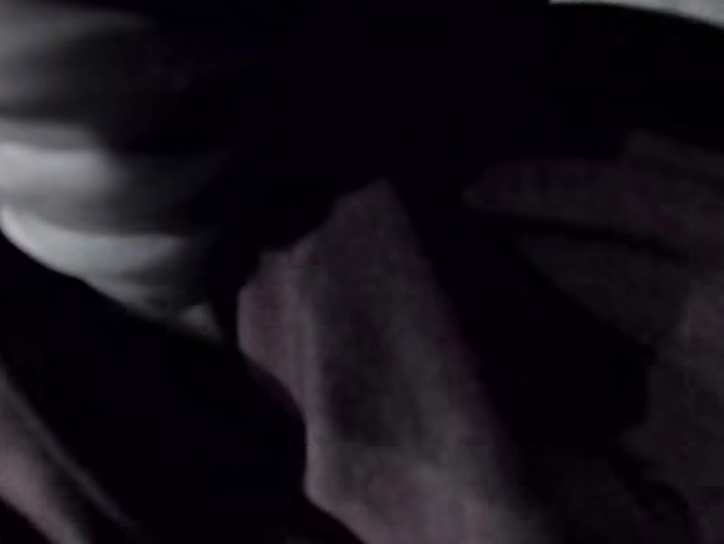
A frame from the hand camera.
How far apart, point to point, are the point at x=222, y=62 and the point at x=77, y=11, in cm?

1.7

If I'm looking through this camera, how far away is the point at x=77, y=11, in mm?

42

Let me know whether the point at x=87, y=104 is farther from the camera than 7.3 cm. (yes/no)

no

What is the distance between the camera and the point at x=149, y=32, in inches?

1.8

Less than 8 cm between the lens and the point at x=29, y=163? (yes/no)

yes

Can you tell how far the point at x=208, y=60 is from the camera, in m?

0.052

